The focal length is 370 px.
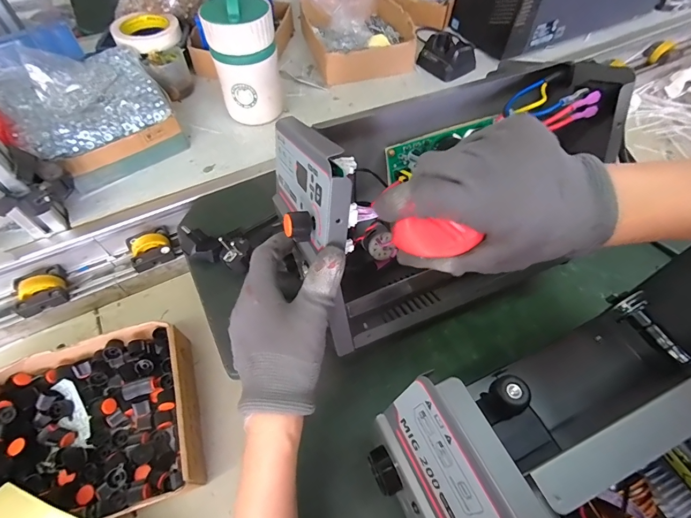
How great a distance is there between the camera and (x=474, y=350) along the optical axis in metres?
0.384

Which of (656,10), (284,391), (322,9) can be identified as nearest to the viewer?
(284,391)

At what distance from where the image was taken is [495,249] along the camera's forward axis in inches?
8.32

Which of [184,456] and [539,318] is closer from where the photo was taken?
[184,456]

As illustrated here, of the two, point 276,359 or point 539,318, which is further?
point 539,318

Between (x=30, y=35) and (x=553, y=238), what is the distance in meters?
0.727

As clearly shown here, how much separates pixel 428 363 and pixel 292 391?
0.609 feet

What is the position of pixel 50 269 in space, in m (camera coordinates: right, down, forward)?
(-0.384, 0.014, 0.478)

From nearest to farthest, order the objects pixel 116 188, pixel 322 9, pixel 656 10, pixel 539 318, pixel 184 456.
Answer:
1. pixel 184 456
2. pixel 539 318
3. pixel 116 188
4. pixel 322 9
5. pixel 656 10

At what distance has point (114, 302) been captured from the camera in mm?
507

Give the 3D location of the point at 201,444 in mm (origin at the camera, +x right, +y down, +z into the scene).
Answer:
(-155, 199, 395)

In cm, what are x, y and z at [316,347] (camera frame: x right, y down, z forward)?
(-1.9, 5.8, 24.4)

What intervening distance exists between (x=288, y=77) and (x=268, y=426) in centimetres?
61.5

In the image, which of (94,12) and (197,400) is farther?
(94,12)

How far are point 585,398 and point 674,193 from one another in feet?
0.786

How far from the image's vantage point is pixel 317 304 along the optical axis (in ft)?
0.795

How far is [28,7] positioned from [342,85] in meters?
1.066

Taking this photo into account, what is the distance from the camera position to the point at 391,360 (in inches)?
14.83

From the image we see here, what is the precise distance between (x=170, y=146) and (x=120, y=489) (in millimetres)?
440

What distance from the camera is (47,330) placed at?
49.1 centimetres

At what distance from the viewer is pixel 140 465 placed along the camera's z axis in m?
0.378

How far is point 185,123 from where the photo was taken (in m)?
0.604

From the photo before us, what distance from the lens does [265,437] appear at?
233mm
